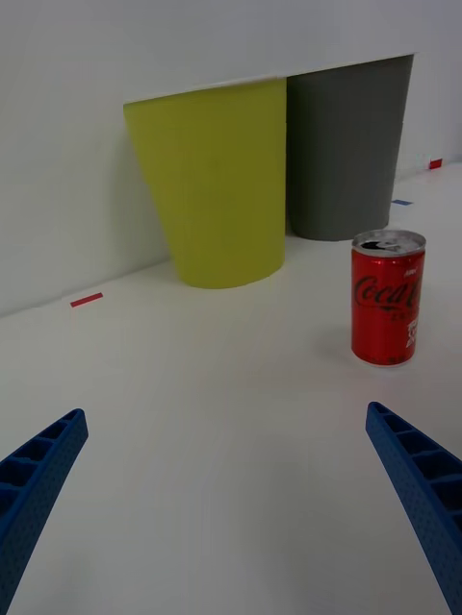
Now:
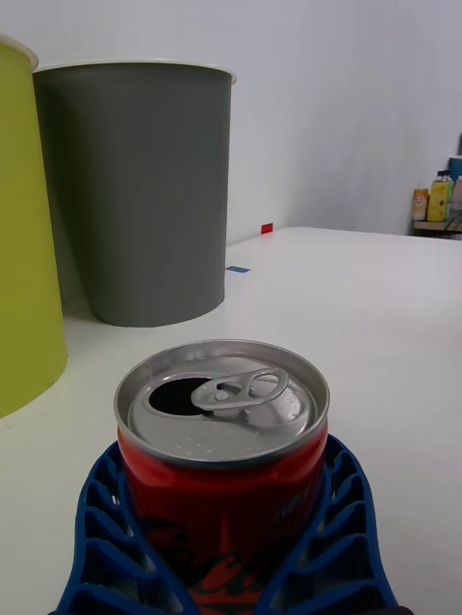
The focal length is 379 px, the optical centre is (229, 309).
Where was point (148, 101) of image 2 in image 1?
[351, 88]
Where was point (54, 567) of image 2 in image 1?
[302, 328]
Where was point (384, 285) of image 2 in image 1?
out of view
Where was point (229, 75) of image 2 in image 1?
[412, 55]
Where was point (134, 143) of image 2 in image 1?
[338, 117]
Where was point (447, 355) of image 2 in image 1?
out of view
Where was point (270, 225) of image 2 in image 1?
[439, 161]
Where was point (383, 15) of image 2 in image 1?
out of view
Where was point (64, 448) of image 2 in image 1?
[295, 293]
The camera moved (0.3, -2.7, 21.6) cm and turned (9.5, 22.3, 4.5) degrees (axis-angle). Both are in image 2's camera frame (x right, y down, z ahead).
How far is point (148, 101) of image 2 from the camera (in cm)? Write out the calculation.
Match in image 1: (351, 88)
Lens distortion: small
With the camera's turn undone = (351, 88) rotated by (-9.5, -22.3, -4.5) degrees = (183, 170)
Parallax in y = 170 - 101 = 69 px
Pixels from centre = 170 - 309 = -139 px
Depth = (focal length * move down - pixels from centre * move ahead) / parallax = (379 * (-2.7) - (-139) * 21.6) / 69 = (-1023.3 - (-3002.4)) / 69 = 1979.1 / 69 = 28.7 cm
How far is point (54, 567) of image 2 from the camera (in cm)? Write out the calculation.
Match in image 1: (302, 328)
Lens distortion: small
With the camera's turn undone = (302, 328) rotated by (-9.5, -22.3, -4.5) degrees = (156, 393)
Parallax in y = 393 - 567 = -174 px
Pixels from centre = 393 - 309 = 84 px
Depth = (focal length * move down - pixels from centre * move ahead) / parallax = (379 * (-2.7) - 84 * 21.6) / (-174) = (-1023.3 - 1814.4) / (-174) = -2837.7 / (-174) = 16.3 cm
